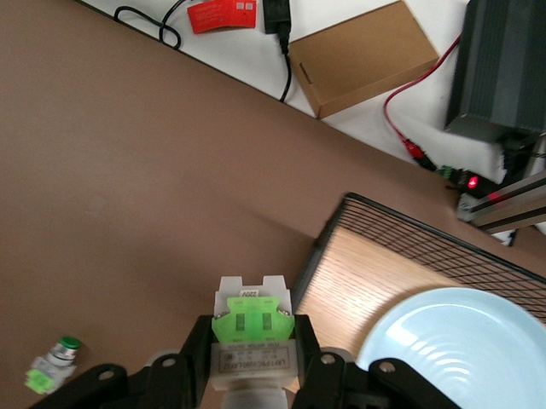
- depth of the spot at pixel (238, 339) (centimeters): 13.7
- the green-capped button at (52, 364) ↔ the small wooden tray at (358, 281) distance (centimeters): 40.7
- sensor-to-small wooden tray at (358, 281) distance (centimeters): 30.5
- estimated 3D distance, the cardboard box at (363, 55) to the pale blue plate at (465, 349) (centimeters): 41.1
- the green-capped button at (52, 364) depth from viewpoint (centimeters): 42.4
